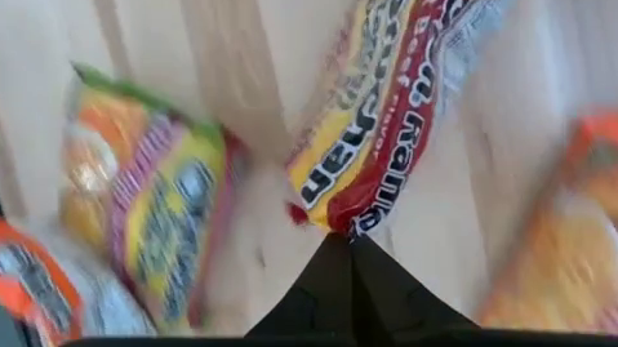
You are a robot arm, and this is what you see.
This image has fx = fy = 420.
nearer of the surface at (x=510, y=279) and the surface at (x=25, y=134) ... surface at (x=510, y=279)
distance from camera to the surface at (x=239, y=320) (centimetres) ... 25
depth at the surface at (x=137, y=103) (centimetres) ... 22
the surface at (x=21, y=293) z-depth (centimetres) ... 17
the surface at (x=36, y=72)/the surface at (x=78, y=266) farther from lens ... surface at (x=36, y=72)
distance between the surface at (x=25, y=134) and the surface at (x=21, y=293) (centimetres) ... 15
